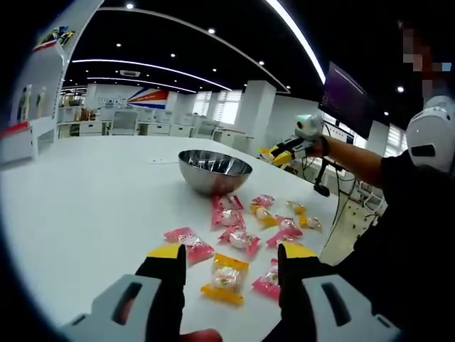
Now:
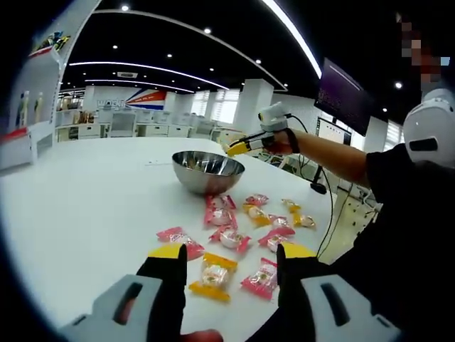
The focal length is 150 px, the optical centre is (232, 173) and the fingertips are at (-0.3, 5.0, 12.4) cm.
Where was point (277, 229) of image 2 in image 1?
[285, 230]
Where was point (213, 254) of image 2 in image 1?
[224, 255]
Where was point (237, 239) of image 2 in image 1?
[248, 239]
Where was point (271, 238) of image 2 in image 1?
[280, 239]
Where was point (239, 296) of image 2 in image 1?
[251, 298]
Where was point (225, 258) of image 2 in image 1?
[235, 259]
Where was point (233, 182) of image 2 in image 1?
[240, 182]
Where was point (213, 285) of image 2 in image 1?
[225, 287]
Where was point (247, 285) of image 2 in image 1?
[258, 286]
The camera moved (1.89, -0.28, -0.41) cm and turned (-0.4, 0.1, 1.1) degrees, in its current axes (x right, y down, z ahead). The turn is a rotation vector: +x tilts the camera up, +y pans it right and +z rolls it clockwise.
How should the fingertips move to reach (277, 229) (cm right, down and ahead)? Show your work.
Same point in image 1: (285, 230)
Lens distortion: small
Without the rotation = (285, 230) rotated by (0.4, -0.1, -1.1) degrees = (286, 228)
Parallax in x = 286 - 277 = 9 px, too small to triangulate
Depth by eye ≈ 29.8 cm
Right of the camera ≈ 9.8 cm
Down from the camera ≈ 12.1 cm
Offset = (right, down, depth) - fingertips = (9.8, 12.1, 29.8) - (-0.3, 5.0, 12.4) = (10.1, 7.1, 17.4) cm
Between the fingers? no
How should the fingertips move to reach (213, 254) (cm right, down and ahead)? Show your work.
Same point in image 1: (224, 255)
Lens distortion: too large to triangulate
Depth by eye ≈ 20.4 cm
Right of the camera ≈ -2.9 cm
Down from the camera ≈ 12.3 cm
Offset = (right, down, depth) - fingertips = (-2.9, 12.3, 20.4) - (-0.3, 5.0, 12.4) = (-2.6, 7.3, 8.0) cm
Between the fingers? no
